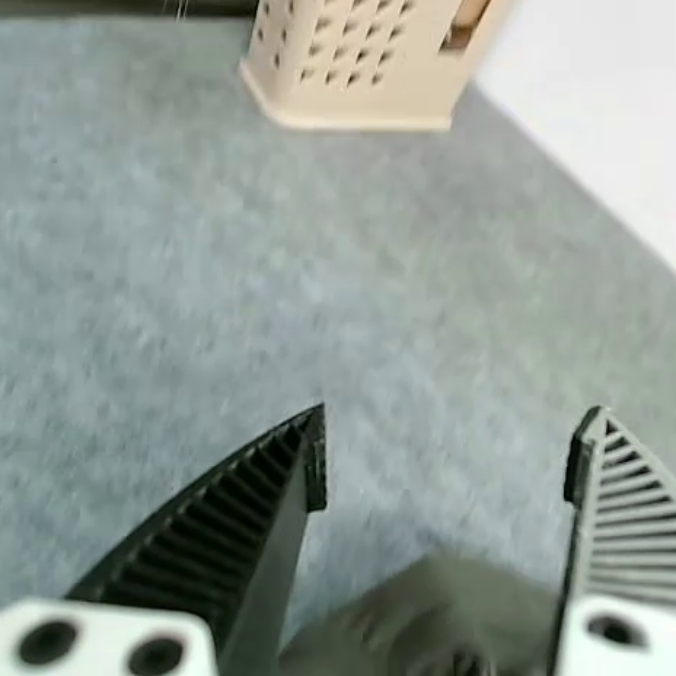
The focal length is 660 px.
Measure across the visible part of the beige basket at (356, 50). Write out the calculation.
Actual span ~ 14.8 cm
Opposite edges: (248, 53), (482, 53)
Span in pixels = 482 - 248 = 234 px
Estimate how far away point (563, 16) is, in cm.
45.9
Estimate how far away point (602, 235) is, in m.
0.449
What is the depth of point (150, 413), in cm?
24.2
